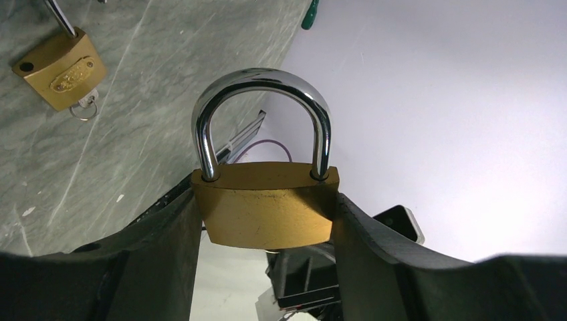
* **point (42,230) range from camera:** 21.9 centimetres
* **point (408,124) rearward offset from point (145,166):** 33.3 centimetres
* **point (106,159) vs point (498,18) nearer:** point (106,159)
